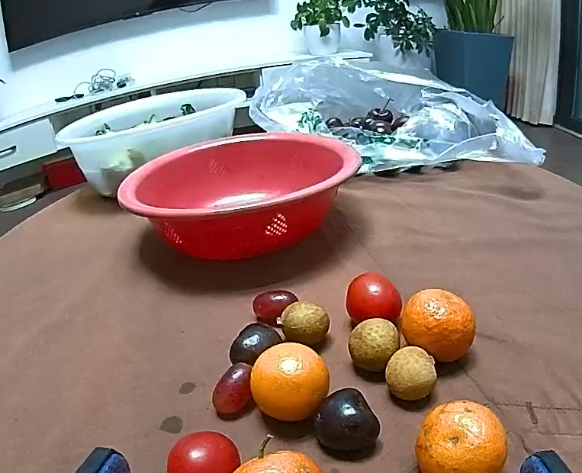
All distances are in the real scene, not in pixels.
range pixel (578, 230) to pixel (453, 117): 201 millimeters
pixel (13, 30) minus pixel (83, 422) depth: 1623 millimeters
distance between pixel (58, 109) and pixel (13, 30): 536 millimeters
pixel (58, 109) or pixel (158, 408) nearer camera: pixel (158, 408)
